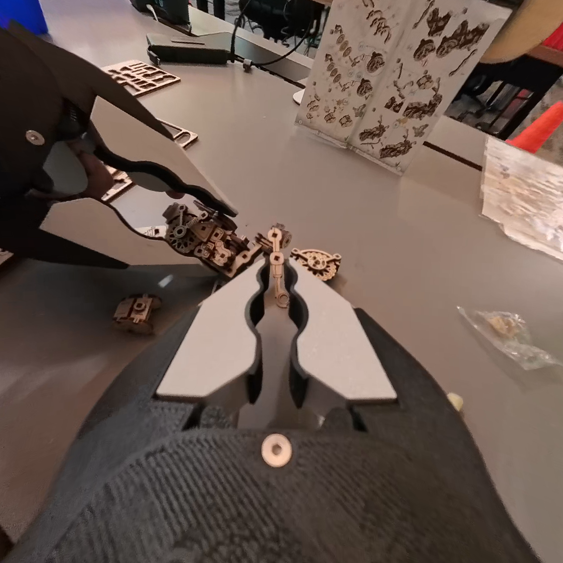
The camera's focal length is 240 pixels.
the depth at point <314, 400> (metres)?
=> 0.072 metres.
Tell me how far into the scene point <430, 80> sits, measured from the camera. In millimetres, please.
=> 288 millimetres.
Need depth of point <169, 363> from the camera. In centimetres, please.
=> 7.1 centimetres.
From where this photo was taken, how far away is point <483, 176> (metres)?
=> 0.383 metres.
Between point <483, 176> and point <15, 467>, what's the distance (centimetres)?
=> 57.4 centimetres.
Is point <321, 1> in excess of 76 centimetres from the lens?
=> No.
